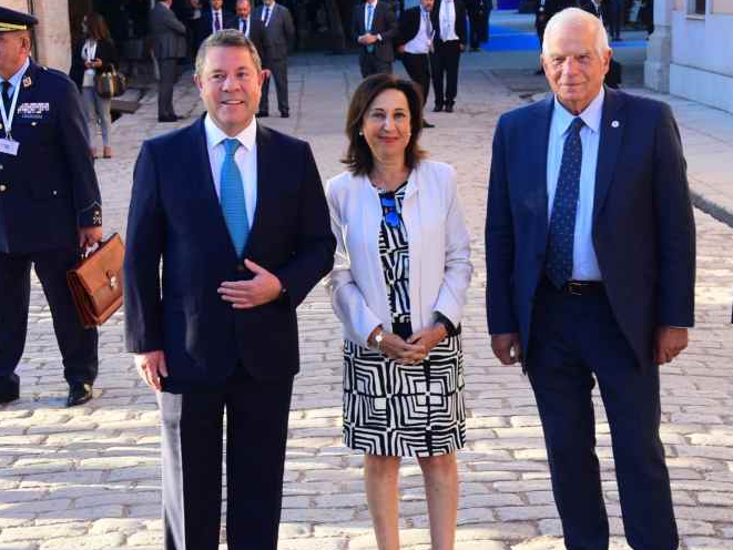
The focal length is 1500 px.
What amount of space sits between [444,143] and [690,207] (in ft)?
48.1

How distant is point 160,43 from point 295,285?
17928 mm

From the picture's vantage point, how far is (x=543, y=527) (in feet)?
18.2

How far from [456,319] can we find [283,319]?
530 millimetres

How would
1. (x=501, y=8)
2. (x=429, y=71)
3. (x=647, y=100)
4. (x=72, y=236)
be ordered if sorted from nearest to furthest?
(x=647, y=100), (x=72, y=236), (x=429, y=71), (x=501, y=8)

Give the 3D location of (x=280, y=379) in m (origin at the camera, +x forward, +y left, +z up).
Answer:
(4.53, 0.26, -0.32)

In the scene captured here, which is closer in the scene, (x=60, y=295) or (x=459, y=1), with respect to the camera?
(x=60, y=295)

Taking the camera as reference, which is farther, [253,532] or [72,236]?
[72,236]

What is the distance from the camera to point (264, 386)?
4523mm

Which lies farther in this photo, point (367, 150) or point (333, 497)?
point (333, 497)

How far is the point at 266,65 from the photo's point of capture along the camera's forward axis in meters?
22.8

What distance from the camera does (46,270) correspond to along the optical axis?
25.3ft

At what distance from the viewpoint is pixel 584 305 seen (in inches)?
176

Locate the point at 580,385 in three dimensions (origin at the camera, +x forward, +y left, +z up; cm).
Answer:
(461, -66, -34)

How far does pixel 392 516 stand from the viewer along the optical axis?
186 inches

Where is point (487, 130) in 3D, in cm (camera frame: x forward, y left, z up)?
(2052, -165, 197)

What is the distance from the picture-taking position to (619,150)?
442cm

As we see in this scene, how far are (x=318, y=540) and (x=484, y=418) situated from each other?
6.37 feet

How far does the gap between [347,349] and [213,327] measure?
1.57 feet

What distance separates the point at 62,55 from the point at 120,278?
2412 centimetres

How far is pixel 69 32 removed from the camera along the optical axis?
110 feet

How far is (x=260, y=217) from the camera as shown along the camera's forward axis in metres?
4.45

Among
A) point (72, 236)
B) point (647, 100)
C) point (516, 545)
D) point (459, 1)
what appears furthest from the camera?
point (459, 1)
